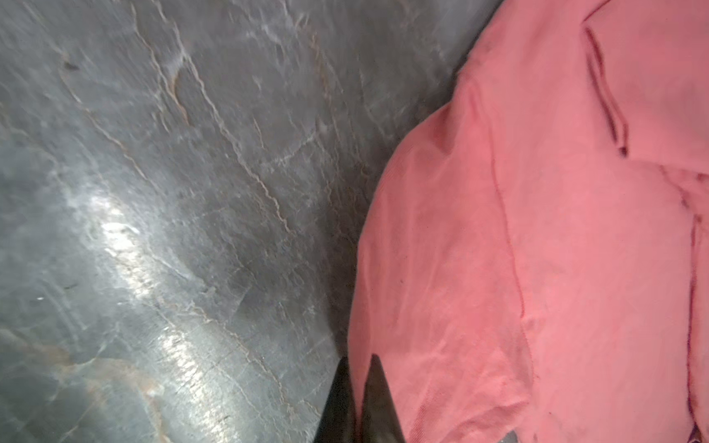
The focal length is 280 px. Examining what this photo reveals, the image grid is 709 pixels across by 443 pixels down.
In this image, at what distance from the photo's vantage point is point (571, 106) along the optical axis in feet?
0.53

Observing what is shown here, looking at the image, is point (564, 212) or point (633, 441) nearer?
point (564, 212)

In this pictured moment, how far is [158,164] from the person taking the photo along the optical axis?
3.89 inches

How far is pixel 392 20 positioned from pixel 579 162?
14.5 centimetres

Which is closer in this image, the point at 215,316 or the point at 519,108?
the point at 215,316

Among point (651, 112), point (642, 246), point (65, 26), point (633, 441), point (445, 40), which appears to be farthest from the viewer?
point (633, 441)

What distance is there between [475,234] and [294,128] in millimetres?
105

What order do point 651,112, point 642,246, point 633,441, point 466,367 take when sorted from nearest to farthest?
point 466,367 → point 651,112 → point 642,246 → point 633,441

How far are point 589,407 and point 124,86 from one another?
1.156ft

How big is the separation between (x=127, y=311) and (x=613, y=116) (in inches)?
10.80

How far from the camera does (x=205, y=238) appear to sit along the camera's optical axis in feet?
0.35

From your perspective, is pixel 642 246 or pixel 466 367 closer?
pixel 466 367

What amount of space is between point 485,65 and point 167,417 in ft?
0.67

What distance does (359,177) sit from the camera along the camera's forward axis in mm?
126

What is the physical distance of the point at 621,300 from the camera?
219mm

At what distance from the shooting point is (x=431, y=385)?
0.490 ft

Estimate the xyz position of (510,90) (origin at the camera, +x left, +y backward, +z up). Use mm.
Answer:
(-82, -142, 64)

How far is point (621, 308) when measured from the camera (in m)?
0.22

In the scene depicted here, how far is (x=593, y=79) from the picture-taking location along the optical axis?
16.4 cm

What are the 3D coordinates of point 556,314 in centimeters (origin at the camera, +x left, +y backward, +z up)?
(-14.0, -18.9, -6.0)

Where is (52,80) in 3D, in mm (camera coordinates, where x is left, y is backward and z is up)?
(91, -86, 40)

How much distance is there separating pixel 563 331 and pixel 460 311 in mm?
106

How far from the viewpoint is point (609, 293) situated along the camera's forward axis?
212 millimetres
